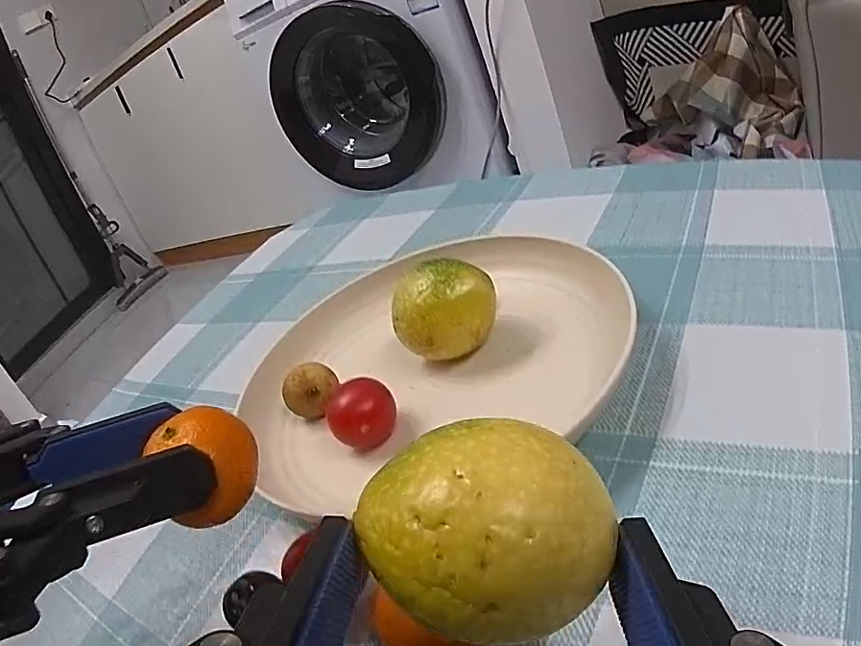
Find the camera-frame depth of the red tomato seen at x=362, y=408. 24.4 cm
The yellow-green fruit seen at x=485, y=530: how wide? 4.4 cm
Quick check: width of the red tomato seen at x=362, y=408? 3.1 cm
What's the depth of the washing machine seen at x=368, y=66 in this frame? 136.9 cm
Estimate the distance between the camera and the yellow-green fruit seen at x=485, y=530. 9.8 cm
